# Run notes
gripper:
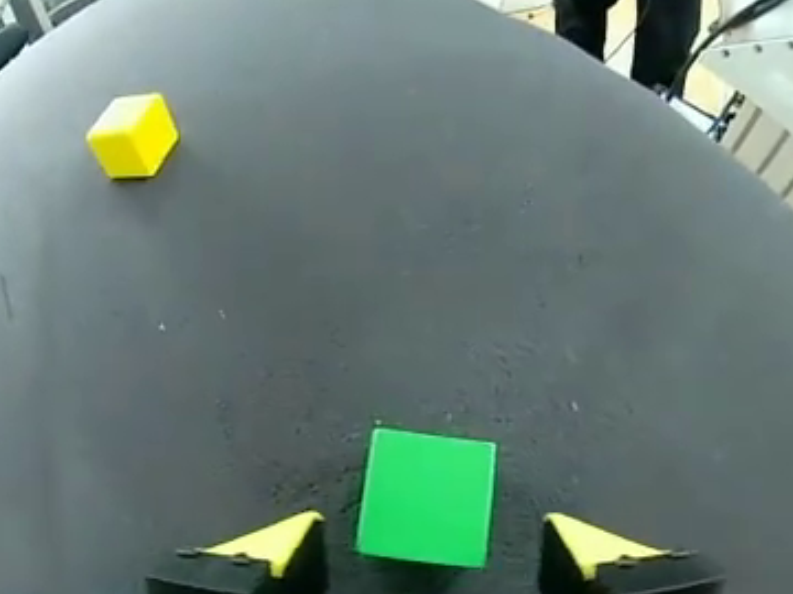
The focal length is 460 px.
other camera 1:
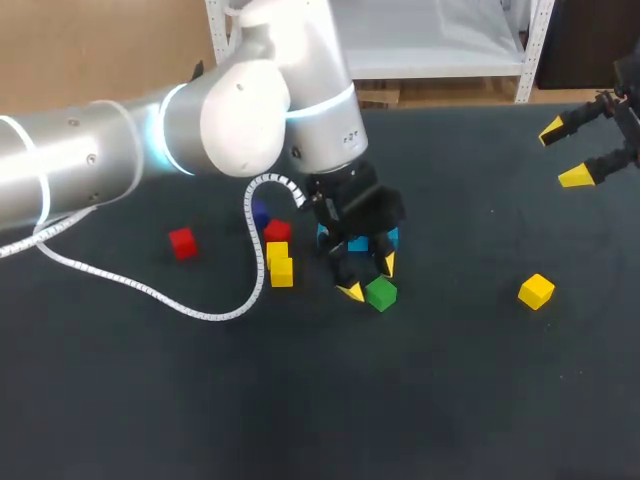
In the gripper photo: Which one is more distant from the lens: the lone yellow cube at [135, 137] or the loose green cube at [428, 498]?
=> the lone yellow cube
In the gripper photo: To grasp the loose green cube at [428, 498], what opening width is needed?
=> about 3.1 cm
